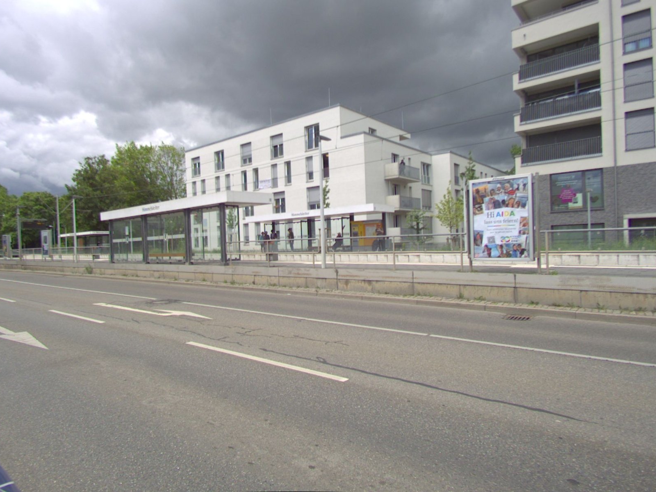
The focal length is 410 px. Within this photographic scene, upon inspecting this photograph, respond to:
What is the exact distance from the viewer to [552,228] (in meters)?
9.05

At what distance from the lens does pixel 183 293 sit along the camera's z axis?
1237cm

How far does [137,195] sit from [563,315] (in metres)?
66.7

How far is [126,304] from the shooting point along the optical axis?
9.95 meters

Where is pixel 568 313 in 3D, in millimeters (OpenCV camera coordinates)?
(4624, 1271, 8282)

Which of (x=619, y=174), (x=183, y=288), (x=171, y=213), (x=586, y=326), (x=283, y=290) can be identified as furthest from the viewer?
(x=619, y=174)

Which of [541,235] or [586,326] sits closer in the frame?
[586,326]

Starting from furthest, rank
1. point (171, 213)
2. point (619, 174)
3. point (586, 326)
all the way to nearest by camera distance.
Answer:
point (619, 174) → point (171, 213) → point (586, 326)

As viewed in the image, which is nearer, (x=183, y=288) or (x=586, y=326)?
(x=586, y=326)

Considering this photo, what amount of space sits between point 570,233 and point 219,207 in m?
11.3

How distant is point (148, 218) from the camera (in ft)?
61.7

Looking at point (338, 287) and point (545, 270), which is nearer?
point (545, 270)

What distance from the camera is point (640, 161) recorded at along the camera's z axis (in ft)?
84.9

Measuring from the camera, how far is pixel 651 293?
8.00 meters

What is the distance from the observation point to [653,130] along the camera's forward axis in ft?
84.1

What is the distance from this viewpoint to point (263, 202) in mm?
17049

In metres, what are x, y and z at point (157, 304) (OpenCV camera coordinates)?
(-4.35, 1.44, 10.11)

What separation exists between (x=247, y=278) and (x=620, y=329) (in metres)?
10.7

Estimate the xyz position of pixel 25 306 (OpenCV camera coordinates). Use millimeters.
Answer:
(-7637, 1480, 9765)

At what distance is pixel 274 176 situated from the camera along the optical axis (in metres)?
44.2

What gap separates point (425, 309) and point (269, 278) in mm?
6301

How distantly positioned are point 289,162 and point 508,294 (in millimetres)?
35820

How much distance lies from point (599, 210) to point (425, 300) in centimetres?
2278
